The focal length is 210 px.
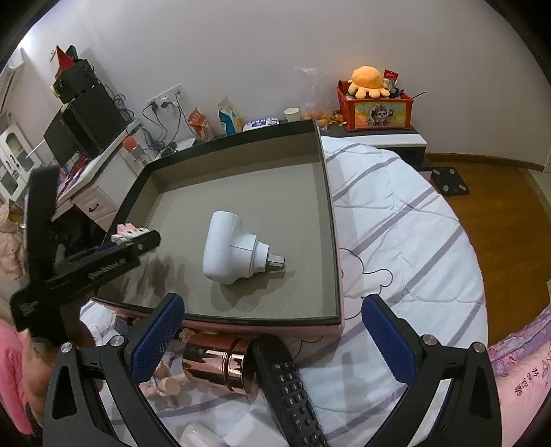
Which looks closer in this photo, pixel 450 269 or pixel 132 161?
pixel 450 269

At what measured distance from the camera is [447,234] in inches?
6.34

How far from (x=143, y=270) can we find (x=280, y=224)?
0.188m

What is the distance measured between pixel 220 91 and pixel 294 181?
0.967m

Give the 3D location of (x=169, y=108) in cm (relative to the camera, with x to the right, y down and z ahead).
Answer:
(-56.8, -71.2, 93.7)

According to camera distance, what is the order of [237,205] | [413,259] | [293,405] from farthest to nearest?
[237,205] → [413,259] → [293,405]

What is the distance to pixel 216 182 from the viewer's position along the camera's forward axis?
29.8 centimetres

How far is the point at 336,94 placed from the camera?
2.825 ft

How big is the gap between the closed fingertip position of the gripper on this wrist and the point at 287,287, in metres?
0.054

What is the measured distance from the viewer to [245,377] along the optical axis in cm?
12.0

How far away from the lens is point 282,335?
15.1cm

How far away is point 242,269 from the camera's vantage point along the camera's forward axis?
0.555ft

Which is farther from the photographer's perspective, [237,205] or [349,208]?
[237,205]

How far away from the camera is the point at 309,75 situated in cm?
70.5

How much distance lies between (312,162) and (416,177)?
139mm

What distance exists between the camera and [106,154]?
2.527 ft

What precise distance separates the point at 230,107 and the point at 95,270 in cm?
106.0

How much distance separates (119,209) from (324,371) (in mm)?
317

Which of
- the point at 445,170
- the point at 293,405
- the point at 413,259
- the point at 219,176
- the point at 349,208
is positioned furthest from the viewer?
the point at 445,170

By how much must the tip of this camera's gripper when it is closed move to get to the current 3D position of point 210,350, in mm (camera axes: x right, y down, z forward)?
(-45, 47, 4)

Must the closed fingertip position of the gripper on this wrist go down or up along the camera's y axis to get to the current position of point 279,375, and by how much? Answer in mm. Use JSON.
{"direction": "down", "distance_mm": 54}

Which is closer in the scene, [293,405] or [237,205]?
[293,405]

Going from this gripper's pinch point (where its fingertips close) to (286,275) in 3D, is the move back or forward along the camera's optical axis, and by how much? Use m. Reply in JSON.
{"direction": "forward", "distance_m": 0.059}

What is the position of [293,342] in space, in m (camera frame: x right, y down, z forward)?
(0.018, 0.087, 0.156)

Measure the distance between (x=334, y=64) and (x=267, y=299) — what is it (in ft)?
3.516

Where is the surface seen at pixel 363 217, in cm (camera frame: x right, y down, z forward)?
(9.4, -1.9, 20.2)

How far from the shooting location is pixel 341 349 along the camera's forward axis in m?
0.142
